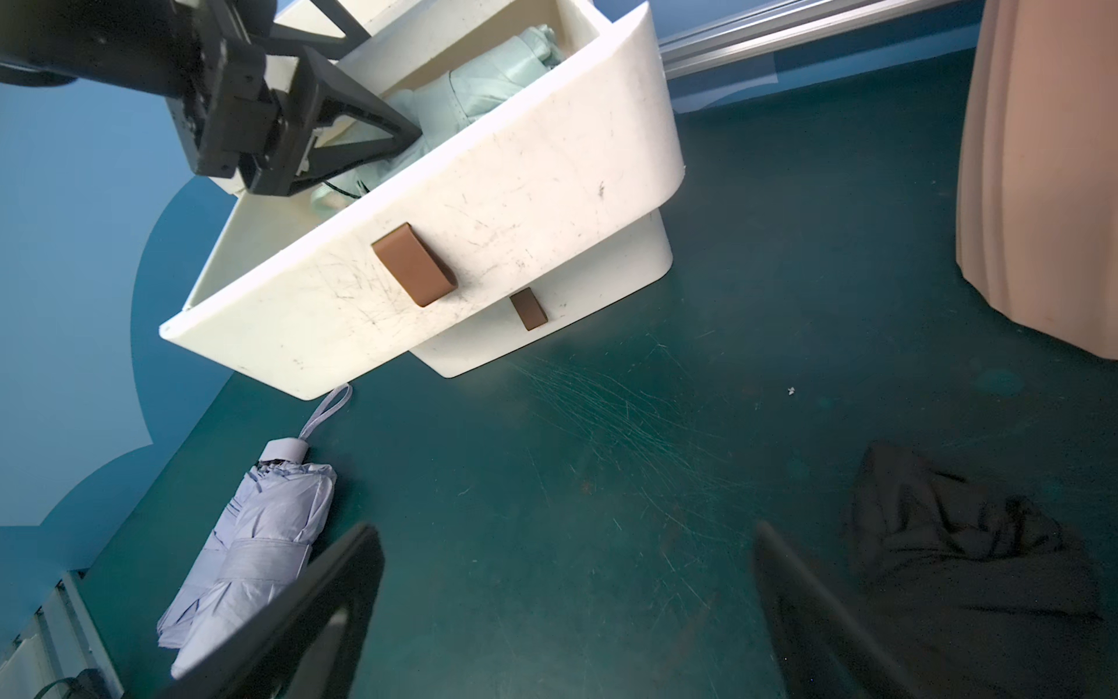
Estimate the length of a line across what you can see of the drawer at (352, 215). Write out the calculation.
True size ~ 27.1 cm
Opposite edges: (160, 331), (654, 34)
Size in the image = sqrt((654 - 160)**2 + (331 - 34)**2) = 576 px
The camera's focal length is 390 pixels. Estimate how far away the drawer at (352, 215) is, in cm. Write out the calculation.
Distance from the camera = focal length * true size / size in the image = 390 * 27.1 / 576 = 18.3 cm
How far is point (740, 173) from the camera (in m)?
0.401
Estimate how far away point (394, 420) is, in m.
0.427
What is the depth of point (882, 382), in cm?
24.9
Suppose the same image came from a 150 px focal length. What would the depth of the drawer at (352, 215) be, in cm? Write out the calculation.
Distance from the camera = focal length * true size / size in the image = 150 * 27.1 / 576 = 7.1 cm
